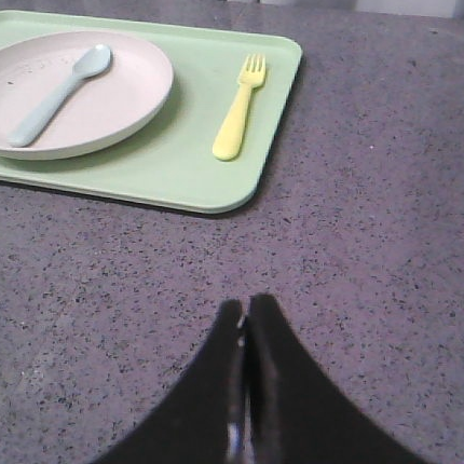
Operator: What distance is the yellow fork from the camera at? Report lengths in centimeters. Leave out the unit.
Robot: 44.1
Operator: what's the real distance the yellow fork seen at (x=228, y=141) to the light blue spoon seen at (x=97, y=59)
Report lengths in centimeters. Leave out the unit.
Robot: 18.5
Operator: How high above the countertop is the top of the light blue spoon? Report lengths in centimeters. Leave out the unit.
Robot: 1.6
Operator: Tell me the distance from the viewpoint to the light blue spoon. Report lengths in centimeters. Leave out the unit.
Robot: 53.3
